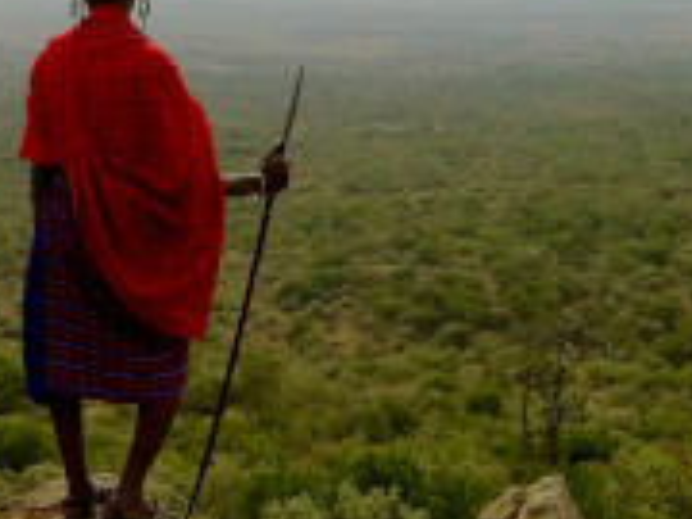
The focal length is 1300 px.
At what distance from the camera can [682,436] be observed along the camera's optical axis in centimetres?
2097

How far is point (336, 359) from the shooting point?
30536 millimetres

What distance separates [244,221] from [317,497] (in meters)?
36.4

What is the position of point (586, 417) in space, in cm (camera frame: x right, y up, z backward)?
(372, -256, -2219)

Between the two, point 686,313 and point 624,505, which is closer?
point 624,505

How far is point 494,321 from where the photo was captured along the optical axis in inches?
1280

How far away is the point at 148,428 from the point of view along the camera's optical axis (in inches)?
213

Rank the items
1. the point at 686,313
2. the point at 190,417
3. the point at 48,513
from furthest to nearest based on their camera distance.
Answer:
1. the point at 686,313
2. the point at 190,417
3. the point at 48,513

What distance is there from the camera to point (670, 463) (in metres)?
12.6

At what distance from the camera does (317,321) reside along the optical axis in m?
34.0

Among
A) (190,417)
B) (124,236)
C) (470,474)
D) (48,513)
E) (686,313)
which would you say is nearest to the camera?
(124,236)

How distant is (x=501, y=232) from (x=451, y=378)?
55.7 feet

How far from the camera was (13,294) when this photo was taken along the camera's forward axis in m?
36.7

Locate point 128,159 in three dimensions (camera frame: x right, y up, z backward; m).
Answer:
(-0.87, 0.40, -5.14)

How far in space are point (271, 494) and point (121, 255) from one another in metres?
9.42

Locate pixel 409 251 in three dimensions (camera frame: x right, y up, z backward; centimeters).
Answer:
(174, 21, -4095)

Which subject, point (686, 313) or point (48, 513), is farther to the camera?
point (686, 313)

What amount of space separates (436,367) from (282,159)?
2346cm

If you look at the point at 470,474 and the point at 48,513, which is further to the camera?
the point at 470,474

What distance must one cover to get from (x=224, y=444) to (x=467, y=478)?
5.13 meters

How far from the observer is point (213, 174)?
541cm

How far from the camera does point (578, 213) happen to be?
46.1m

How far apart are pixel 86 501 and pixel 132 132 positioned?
5.52 feet
